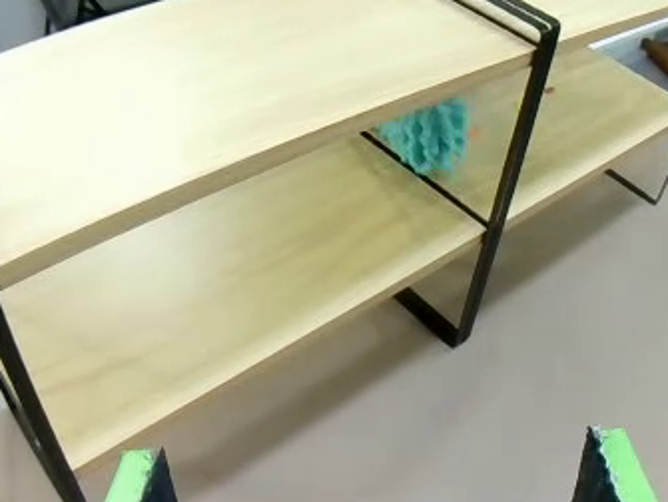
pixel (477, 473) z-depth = 624mm
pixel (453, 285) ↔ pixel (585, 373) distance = 175mm
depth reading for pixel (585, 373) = 715mm
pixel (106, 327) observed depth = 513mm
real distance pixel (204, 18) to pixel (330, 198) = 208mm
